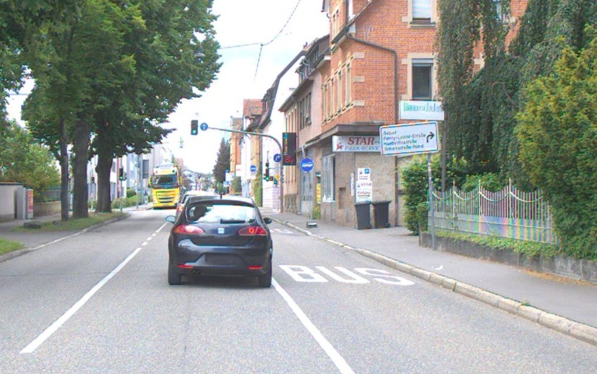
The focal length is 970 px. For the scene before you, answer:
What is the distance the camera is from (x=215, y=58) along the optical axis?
60968 mm

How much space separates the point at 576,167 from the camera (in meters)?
16.0

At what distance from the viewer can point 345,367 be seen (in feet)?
28.6

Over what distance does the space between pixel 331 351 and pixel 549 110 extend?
786cm

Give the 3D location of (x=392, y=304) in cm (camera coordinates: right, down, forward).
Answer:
(132, 158, 1389)

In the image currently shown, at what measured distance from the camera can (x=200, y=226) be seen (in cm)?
1523

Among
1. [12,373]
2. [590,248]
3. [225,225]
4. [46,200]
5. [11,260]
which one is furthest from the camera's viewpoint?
[46,200]

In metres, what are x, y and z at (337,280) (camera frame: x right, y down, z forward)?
(0.68, 1.58, 17.43)

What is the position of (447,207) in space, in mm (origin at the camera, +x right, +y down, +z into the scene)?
(4164, 534, 27735)

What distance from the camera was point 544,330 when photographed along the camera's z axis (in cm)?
1163

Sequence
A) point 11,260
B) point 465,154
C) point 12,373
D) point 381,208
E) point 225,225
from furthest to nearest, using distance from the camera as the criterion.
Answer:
1. point 381,208
2. point 465,154
3. point 11,260
4. point 225,225
5. point 12,373

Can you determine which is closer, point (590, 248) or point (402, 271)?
point (590, 248)

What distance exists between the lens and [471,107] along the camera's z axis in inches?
1229

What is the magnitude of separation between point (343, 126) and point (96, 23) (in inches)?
422

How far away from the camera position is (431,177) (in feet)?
108

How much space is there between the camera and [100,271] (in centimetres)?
1887

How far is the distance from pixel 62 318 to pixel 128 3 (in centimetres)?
3028

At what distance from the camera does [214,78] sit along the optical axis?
59.7 m

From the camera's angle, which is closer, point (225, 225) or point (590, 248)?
point (225, 225)

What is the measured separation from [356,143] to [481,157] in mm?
7209

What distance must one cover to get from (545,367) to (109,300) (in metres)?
6.63

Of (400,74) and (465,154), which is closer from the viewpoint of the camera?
(465,154)

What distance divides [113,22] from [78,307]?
29.0 m
